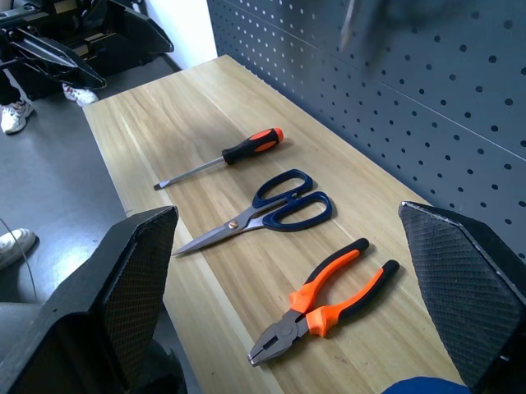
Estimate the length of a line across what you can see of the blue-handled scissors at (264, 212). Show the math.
Physical size ≈ 15.6 cm
Opposite edges: (187, 243), (318, 191)
Apparent size = √((318 - 187)² + (243 - 191)²) = 141 px
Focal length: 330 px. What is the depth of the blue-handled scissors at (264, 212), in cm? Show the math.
Depth = focal length · physical size / apparent size = 330 · 15.6 / 141 = 36.5 cm
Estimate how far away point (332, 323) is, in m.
0.266
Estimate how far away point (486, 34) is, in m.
0.241
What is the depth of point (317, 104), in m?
0.476
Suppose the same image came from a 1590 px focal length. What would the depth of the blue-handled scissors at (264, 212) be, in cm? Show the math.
Depth = focal length · physical size / apparent size = 1590 · 15.6 / 141 = 175.9 cm
